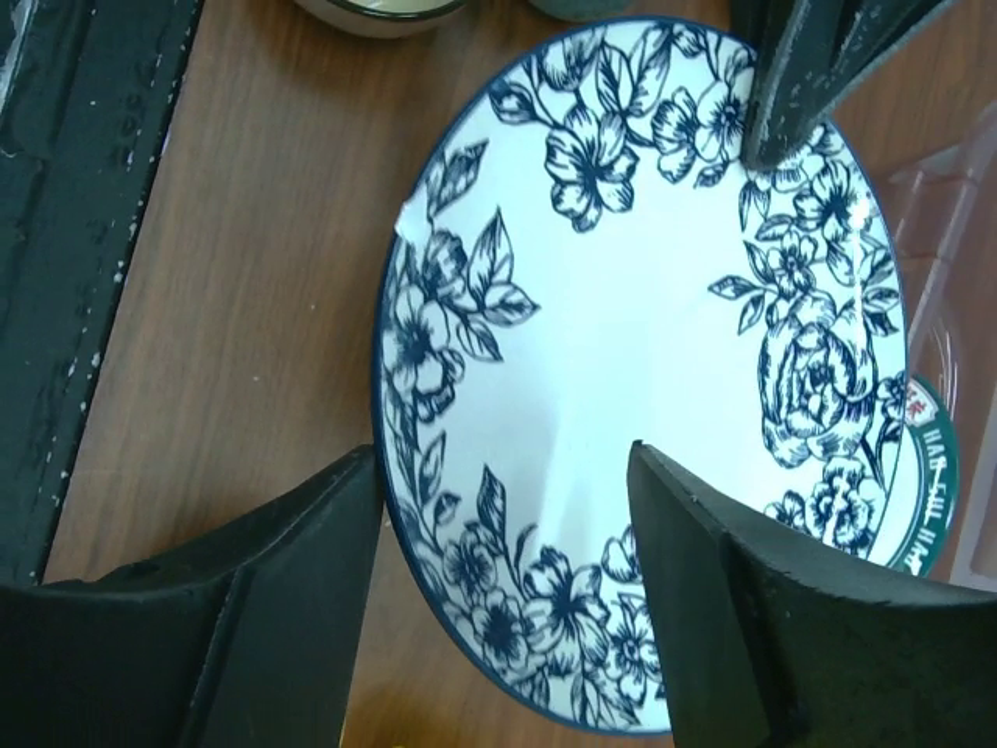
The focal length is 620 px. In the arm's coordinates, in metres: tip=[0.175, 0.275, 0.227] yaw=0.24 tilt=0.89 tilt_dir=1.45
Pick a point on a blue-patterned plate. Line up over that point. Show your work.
Blue-patterned plate: at (600, 287)
Spot straight below the gripper: (483, 448)
Gap right in the picture ≈ 0.040 m
Gap up in the picture ≈ 0.045 m
Picture right, in the arm's axes = (cos(yaw), sin(yaw)) = (cos(0.24), sin(0.24)) = (0.971, 0.238)
Picture up, in the arm's axes = (-sin(yaw), cos(yaw)) = (-0.238, 0.971)
Move = gap right × picture right + gap up × picture up = 0.040 × (0.971, 0.238) + 0.045 × (-0.238, 0.971) = (0.028, 0.053) m
Target = tip + move = (0.175, 0.275) + (0.028, 0.053) = (0.203, 0.328) m
Length of the move = √(0.028² + 0.053²) = 0.060 m
Lined up before the move (within 0.02 m)? 0.060 ≥ 0.02, so no
